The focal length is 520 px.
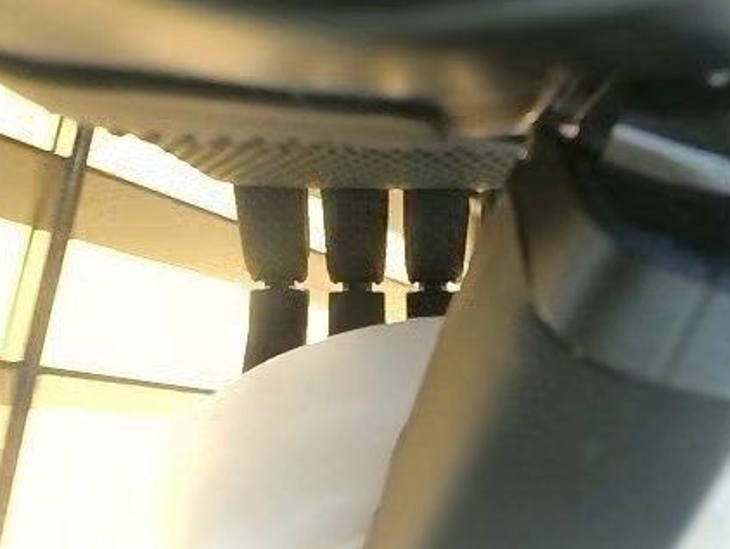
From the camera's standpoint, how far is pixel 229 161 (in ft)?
0.26

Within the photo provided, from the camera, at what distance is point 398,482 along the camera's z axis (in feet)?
0.24

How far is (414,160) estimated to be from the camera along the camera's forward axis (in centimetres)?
7.7

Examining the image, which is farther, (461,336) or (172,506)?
(172,506)

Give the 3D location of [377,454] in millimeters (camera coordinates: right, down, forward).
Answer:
(2, 30, 86)

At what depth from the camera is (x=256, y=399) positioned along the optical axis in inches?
4.01

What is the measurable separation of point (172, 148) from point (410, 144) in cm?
3.1

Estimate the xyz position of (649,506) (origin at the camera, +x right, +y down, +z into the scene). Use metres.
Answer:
(0.033, 0.027, 0.056)

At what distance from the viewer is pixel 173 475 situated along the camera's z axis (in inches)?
4.47

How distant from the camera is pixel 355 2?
45 mm

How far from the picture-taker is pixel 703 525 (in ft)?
0.31

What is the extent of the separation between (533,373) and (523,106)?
27 mm

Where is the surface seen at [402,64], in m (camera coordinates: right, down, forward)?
(0.003, -0.019, 0.050)

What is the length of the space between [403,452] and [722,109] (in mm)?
57

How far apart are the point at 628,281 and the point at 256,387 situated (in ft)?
0.25

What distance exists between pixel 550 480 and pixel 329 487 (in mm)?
45

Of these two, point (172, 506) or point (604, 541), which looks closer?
point (604, 541)

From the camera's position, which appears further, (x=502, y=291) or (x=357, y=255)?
(x=357, y=255)

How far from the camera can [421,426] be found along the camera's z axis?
7.1 cm

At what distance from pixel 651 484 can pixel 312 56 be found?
57 mm

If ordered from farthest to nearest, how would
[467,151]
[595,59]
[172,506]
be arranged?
[172,506]
[467,151]
[595,59]

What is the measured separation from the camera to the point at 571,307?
0.05m

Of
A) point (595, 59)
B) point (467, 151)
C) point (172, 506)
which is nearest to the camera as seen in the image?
point (595, 59)
